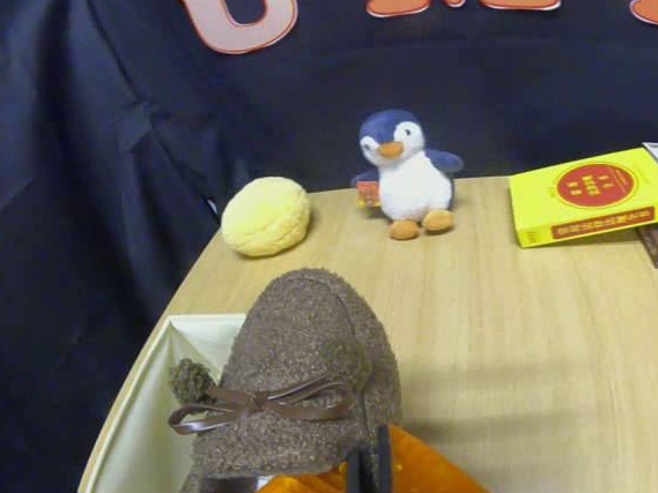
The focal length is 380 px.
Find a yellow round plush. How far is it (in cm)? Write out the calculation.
Position in the image: (266, 216)
Endpoints: (222, 216), (309, 216)
Size in the image = 309 − 222 = 87 px
True size ≈ 14.9 cm
Depth = focal length × true size / size in the image = 380 × 14.9 / 87 = 65.1 cm
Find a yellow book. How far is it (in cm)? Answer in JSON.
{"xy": [605, 193], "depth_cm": 47.4}
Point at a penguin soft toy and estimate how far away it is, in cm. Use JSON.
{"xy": [415, 166], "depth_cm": 56.0}
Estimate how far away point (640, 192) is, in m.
0.435
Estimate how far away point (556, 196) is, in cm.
52.4
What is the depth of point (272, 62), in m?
0.688
